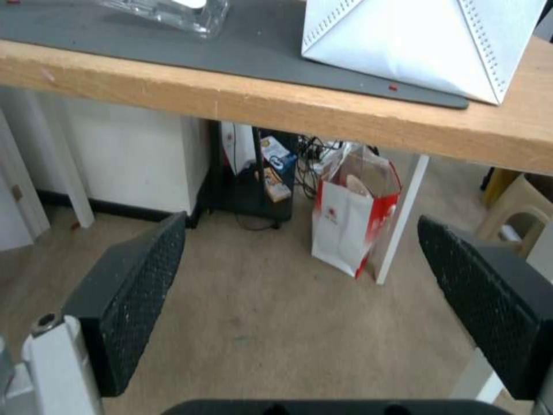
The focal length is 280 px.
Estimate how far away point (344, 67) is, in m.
0.292
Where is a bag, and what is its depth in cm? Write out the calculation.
Pixel: (360, 186)
Endpoints: (317, 189), (384, 224)
Size in pixels = sqrt((384 - 317)**2 + (224 - 189)**2) = 76 px
Actual size ~ 27.6 cm
Depth = focal length * actual size / size in pixels = 280 * 27.6 / 76 = 101.7 cm
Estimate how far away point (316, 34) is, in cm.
28.6
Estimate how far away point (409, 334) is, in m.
1.064
